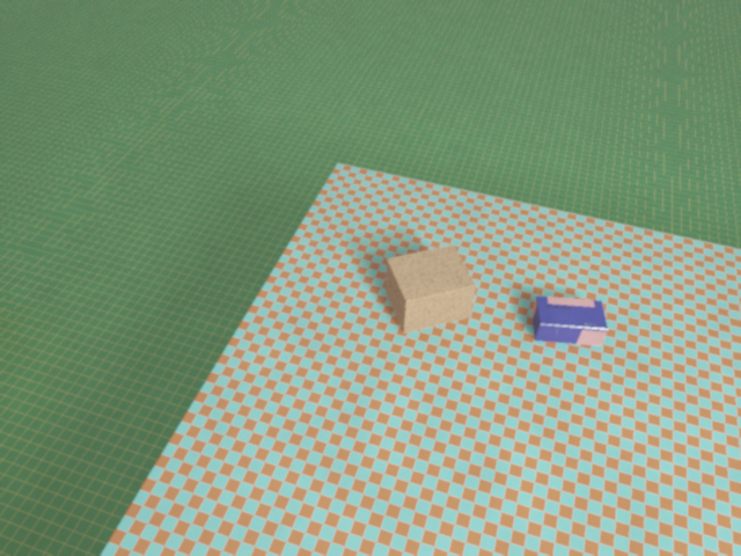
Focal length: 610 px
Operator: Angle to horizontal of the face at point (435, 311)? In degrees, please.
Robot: 90°
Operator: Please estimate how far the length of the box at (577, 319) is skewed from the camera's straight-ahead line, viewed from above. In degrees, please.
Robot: 85°
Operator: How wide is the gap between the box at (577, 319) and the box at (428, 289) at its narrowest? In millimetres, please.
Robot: 77 millimeters
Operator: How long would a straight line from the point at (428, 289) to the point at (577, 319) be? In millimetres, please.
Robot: 178 millimeters
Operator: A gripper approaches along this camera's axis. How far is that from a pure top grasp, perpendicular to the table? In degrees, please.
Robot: 42°
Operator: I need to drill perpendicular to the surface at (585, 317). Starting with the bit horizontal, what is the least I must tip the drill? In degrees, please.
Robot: 90°
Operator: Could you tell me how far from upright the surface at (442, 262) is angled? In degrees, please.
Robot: 90°
